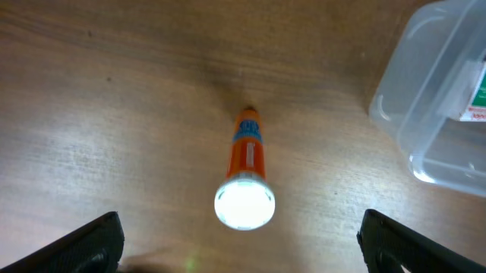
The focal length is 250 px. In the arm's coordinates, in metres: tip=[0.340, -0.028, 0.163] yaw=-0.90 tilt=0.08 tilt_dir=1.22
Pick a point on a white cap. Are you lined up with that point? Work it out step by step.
White cap: at (245, 198)
Spot straight below the gripper: (249, 108)
Offset right in the picture ≈ 0.001 m
Offset up in the picture ≈ -0.016 m
Picture right, in the arm's axes = (cos(yaw), sin(yaw)) = (cos(-0.90), sin(-0.90)) = (0.622, -0.783)
Picture up, in the arm's axes = (-sin(yaw), cos(yaw)) = (0.783, 0.622)
Move = offset right × picture right + offset up × picture up = 0.001 × (0.622, -0.783) + (-0.016) × (0.783, 0.622) = (-0.012, -0.011) m
Target = tip + move = (0.340, -0.028) + (-0.012, -0.011) = (0.328, -0.039) m
Length of the move = √((-0.012)² + (-0.011)²) = 0.016 m
Lined up (within 0.02 m)? 0.016 < 0.02, so yes
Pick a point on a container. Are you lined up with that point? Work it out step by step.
Container: at (433, 73)
Spot straight below the gripper: (249, 108)
Offset right in the picture ≈ 0.126 m
Offset up in the picture ≈ 0.047 m
Picture right, in the arm's axes = (cos(yaw), sin(yaw)) = (cos(-0.90), sin(-0.90)) = (0.622, -0.783)
Picture up, in the arm's axes = (-sin(yaw), cos(yaw)) = (0.783, 0.622)
Move = offset right × picture right + offset up × picture up = 0.126 × (0.622, -0.783) + 0.047 × (0.783, 0.622) = (0.115, -0.069) m
Target = tip + move = (0.340, -0.028) + (0.115, -0.069) = (0.455, -0.097) m
Length of the move = √(0.115² + (-0.069)²) = 0.134 m
Lined up (within 0.02 m)? 0.134 ≥ 0.02, so no
